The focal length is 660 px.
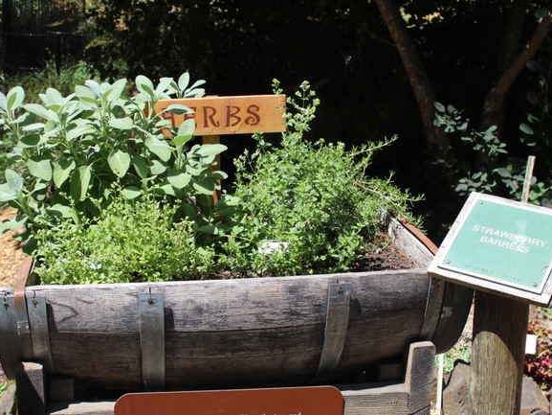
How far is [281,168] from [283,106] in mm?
397

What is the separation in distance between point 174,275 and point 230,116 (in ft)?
2.64

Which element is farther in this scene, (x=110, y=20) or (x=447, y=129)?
(x=110, y=20)

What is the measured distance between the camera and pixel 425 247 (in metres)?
2.32

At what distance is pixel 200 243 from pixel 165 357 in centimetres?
48

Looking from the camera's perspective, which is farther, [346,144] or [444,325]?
[346,144]

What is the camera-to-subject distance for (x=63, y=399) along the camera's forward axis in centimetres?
203

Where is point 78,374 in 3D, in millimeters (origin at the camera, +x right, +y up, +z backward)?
(-605, -511, -2020)

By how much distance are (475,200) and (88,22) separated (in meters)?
8.98

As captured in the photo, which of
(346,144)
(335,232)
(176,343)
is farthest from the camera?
(346,144)

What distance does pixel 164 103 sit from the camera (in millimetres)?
2539

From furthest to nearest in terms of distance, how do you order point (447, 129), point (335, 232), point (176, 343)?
point (447, 129) > point (335, 232) > point (176, 343)

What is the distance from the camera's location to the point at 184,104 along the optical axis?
8.57 feet

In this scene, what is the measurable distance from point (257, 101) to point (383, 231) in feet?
2.43

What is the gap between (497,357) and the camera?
6.73 ft

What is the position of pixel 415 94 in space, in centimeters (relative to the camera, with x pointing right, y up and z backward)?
(96, 78, -451)

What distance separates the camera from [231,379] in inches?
82.2

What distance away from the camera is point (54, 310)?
1889 mm

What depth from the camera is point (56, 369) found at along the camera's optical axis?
1.99m

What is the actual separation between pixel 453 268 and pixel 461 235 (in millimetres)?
138

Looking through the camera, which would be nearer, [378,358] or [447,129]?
[378,358]

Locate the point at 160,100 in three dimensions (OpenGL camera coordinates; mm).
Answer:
(-441, 408, -2507)

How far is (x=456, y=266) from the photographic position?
1.94 m
